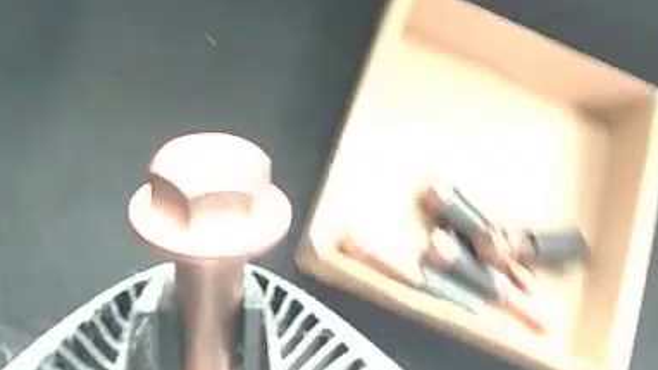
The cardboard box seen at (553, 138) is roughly 0.176 metres across.
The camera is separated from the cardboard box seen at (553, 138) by 0.452 metres.
